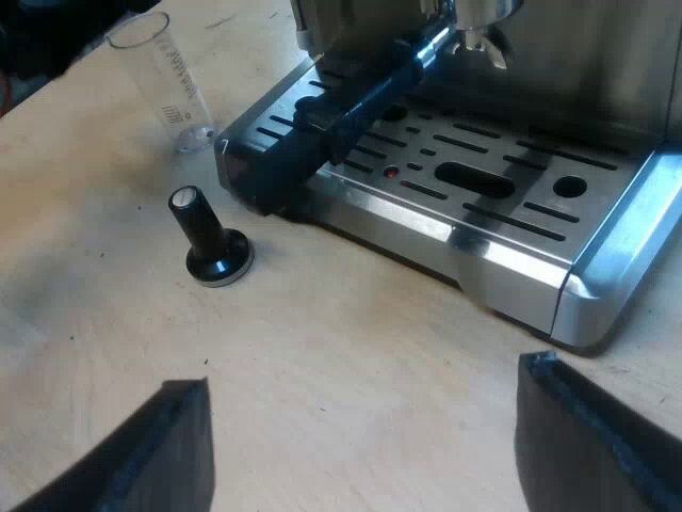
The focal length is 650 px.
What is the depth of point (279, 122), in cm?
50.5
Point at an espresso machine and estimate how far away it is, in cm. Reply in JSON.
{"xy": [597, 64], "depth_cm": 39.5}
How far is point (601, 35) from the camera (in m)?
0.381
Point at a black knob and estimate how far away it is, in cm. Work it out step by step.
Position in the image: (208, 251)
Edges: (169, 203), (239, 277)
Size in pixels = sqrt((239 - 169)^2 + (277 - 203)^2) = 102 px
Actual size: about 7.5 cm
Distance = focal length * actual size / size in pixels = 650 * 7.5 / 102 = 47.8 cm
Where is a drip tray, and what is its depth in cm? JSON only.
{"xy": [480, 244], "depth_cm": 38.4}
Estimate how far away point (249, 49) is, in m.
0.700
